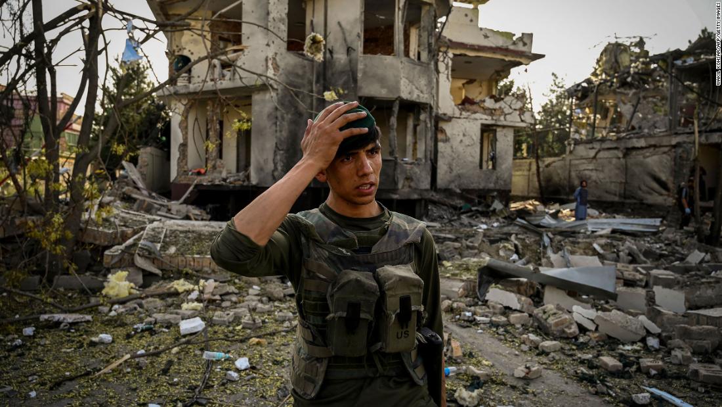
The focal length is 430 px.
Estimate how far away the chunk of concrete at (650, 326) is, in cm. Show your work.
Opposite edges: (638, 315), (659, 334)
Real size: about 31.1 cm
Size in pixels = sqrt((659 - 638)^2 + (334 - 315)^2) = 28 px
Depth = focal length * real size / size in pixels = 430 * 31.1 / 28 = 477.6 cm
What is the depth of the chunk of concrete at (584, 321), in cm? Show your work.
Opposite edges: (571, 313), (596, 327)
Real size: about 32.4 cm
Size in pixels = sqrt((596 - 571)^2 + (327 - 313)^2) = 29 px
Depth = focal length * real size / size in pixels = 430 * 32.4 / 29 = 480.4 cm
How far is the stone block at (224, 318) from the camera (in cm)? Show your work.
Opposite edges: (211, 318), (234, 318)
Real size: about 25.8 cm
Size in pixels = 234 - 211 = 23 px
Depth = focal length * real size / size in pixels = 430 * 25.8 / 23 = 482.3 cm
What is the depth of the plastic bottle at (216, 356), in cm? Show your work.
Opposite edges: (202, 354), (230, 357)
Real size: about 25.4 cm
Size in pixels = sqrt((230 - 202)^2 + (357 - 354)^2) = 28 px
Depth = focal length * real size / size in pixels = 430 * 25.4 / 28 = 390.1 cm
